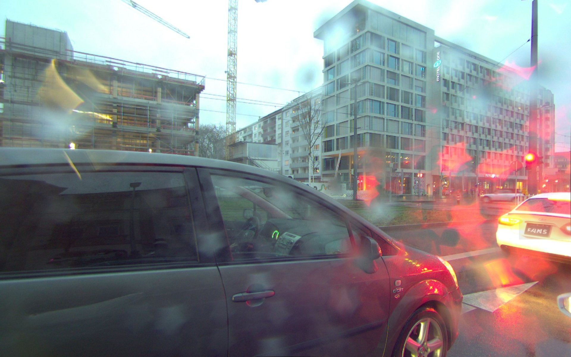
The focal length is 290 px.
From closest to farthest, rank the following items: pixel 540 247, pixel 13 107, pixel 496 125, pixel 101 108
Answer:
pixel 540 247 < pixel 13 107 < pixel 101 108 < pixel 496 125

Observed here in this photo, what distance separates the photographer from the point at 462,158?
67.3m

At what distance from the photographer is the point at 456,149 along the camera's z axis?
66.4 metres

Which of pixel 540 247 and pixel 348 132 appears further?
pixel 348 132

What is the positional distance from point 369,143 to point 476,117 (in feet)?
112

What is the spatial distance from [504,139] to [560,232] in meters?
90.5

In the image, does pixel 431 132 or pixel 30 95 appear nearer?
pixel 30 95

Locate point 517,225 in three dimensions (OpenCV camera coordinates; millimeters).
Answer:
(4234, 802, 5398)

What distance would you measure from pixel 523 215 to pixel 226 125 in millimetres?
65168

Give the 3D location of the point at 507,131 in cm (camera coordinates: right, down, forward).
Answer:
(5833, -1263, 7785)

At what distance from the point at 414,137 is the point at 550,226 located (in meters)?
62.2

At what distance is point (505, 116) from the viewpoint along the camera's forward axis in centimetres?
7765

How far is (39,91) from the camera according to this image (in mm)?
35248

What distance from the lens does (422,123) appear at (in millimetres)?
63663

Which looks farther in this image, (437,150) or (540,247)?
(437,150)

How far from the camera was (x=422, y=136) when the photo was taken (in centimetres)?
6343

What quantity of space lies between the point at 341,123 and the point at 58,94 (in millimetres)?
46818

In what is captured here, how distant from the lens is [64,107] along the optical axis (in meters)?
36.4

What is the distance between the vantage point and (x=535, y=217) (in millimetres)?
5207

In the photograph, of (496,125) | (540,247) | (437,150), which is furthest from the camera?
(496,125)

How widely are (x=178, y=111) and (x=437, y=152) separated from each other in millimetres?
52534

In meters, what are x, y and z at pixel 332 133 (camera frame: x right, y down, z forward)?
(9.70, -9.89, 63.78)

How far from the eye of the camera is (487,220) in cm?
581
